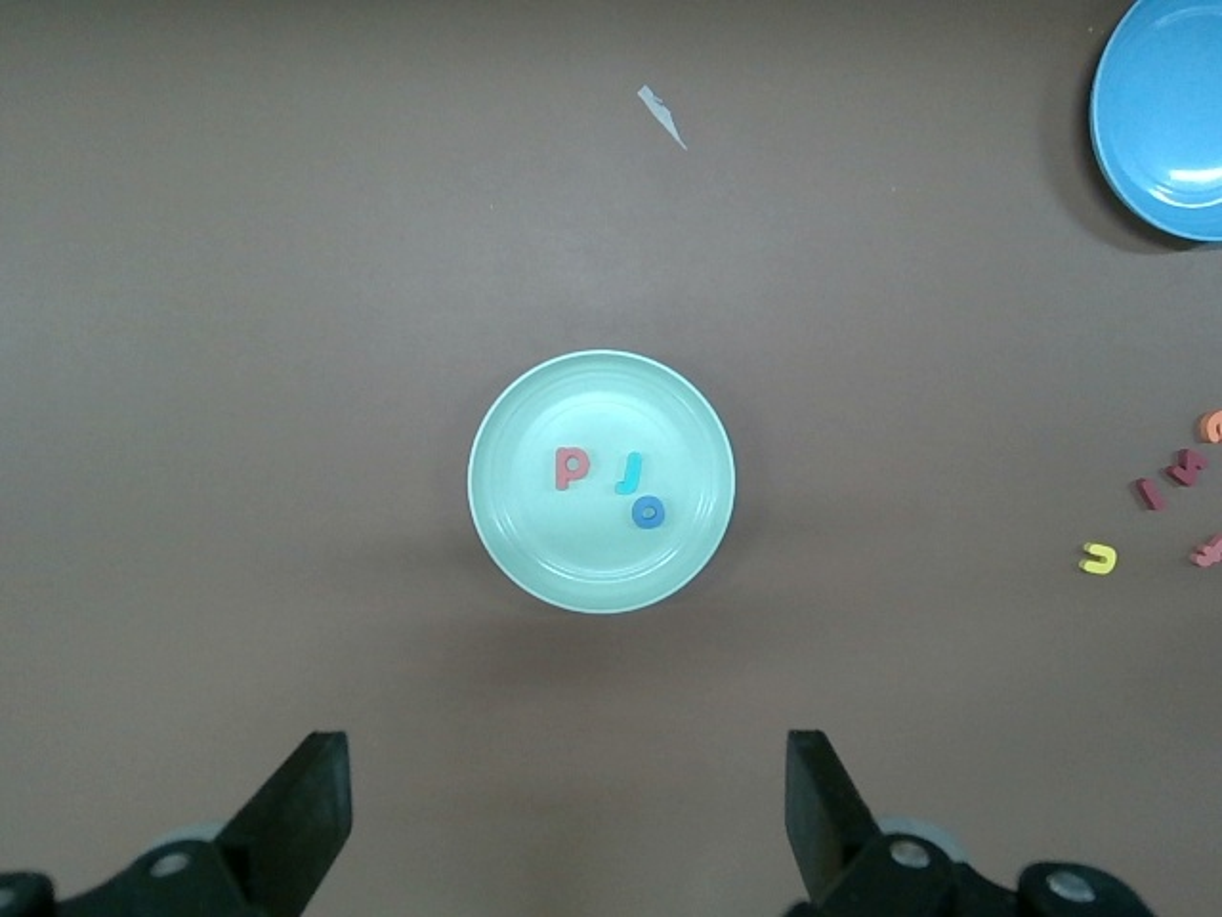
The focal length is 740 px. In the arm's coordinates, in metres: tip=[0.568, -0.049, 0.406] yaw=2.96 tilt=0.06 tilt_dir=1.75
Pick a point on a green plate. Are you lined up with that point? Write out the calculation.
Green plate: pixel (600, 472)
Where the gripper would land: (592, 471)
Error right in the picture ≈ 0.006 m
Error up in the picture ≈ -0.002 m
Picture right, in the arm's axes = (cos(yaw), sin(yaw)) = (cos(2.96), sin(2.96)) = (-0.984, 0.181)
Picture up, in the arm's axes = (-sin(yaw), cos(yaw)) = (-0.181, -0.984)
Move = error right × picture right + error up × picture up = 0.006 × (-0.984, 0.181) + (-0.002) × (-0.181, -0.984) = (-0.006, 0.003) m
Goal = tip + move = (0.568, -0.049) + (-0.006, 0.003) = (0.562, -0.046) m
Distance to move = √((-0.006)² + 0.003²) = 0.007 m
Lined up (within 0.02 m)? 0.007 < 0.02, so yes
